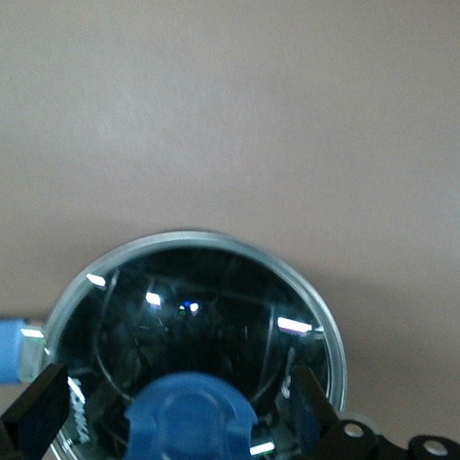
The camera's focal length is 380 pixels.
Question: lateral offset of the blue knob from the end effector's fingertips. Tell me briefly.
Answer: 5 mm to the right, approximately.

Question: Does the robot need to move its hand up or down, as its camera sees things, to point at the blue knob? Answer in a sentence.
Answer: Shift down, then it points at the blue knob.

